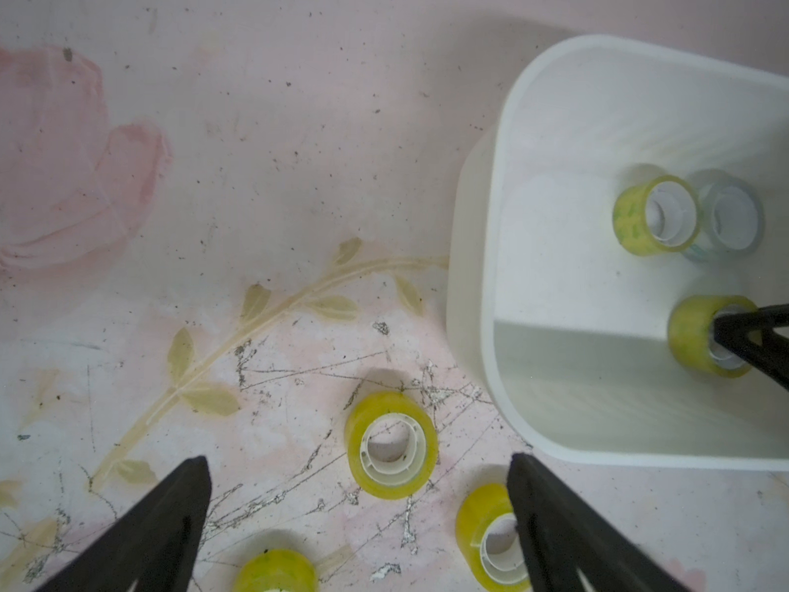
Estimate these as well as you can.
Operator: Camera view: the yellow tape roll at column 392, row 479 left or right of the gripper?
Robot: right
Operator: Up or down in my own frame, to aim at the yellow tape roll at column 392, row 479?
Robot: down
